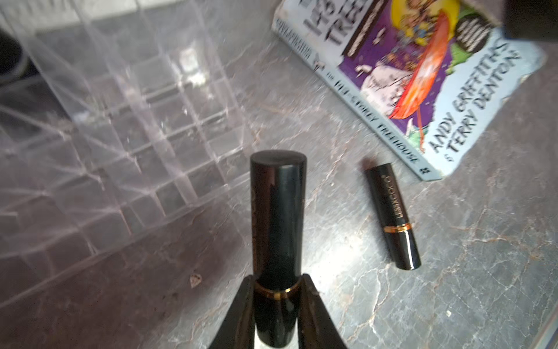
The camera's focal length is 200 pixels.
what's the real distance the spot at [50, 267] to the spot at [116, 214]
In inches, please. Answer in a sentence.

The distance of the spot at [50, 267] from the spot at [116, 214] is about 1.9 inches.

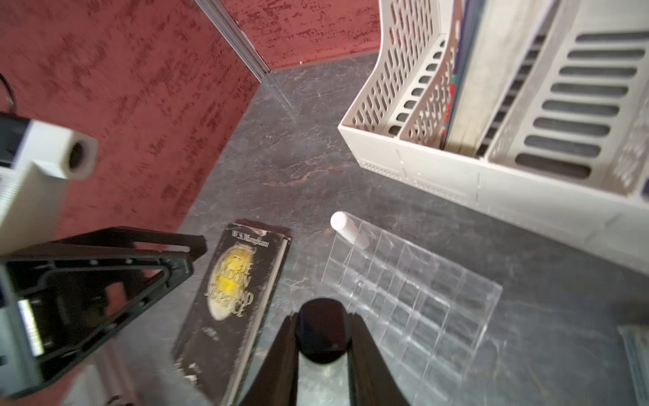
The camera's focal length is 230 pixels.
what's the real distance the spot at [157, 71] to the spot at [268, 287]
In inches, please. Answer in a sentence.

The distance of the spot at [157, 71] from the spot at [268, 287] is about 20.0 inches.

